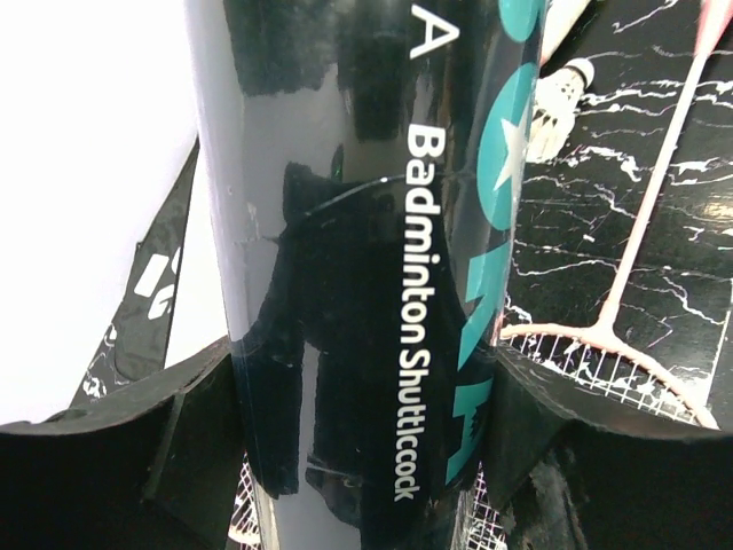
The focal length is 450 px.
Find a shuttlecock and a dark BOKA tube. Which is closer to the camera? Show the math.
Shuttlecock: pixel (558, 92), depth ~ 34.5 cm
Dark BOKA tube: pixel (364, 125), depth ~ 6.8 cm
Depths: 6.8 < 34.5
Closer: dark BOKA tube
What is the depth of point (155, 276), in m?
0.616
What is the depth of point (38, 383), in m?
0.612
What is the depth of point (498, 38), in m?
0.068
